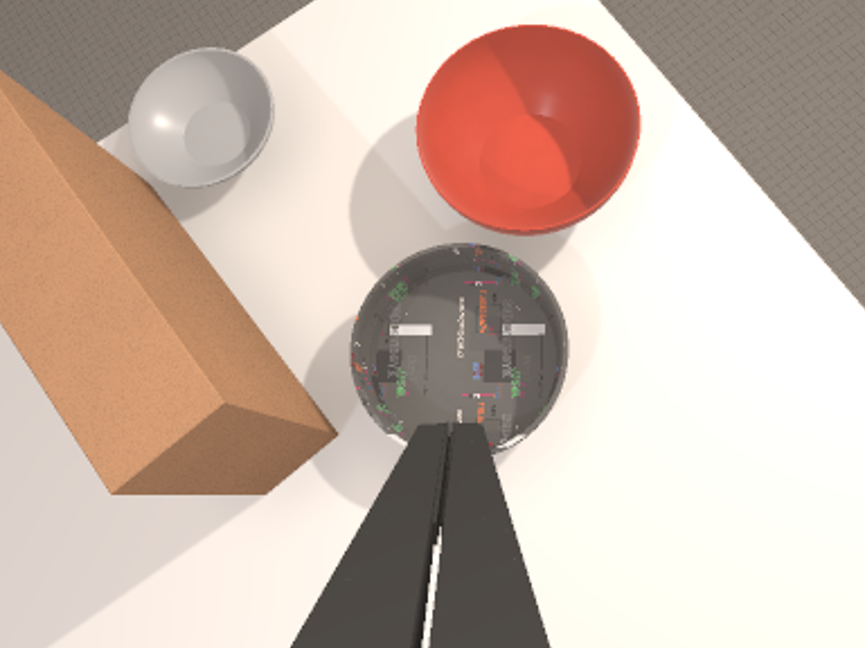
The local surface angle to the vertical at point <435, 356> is 90°.
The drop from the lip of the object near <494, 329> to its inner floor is 37 mm.
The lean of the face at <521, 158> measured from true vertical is 90°.
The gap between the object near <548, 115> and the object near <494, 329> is 10 mm.
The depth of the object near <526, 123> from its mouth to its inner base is 53 mm.
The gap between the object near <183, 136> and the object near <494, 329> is 129 mm.
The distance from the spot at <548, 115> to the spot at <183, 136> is 262 mm.
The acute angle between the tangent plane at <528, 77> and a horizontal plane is 48°.
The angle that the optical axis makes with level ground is 74°.
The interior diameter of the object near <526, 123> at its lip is 134 mm.
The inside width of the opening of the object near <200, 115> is 100 mm.
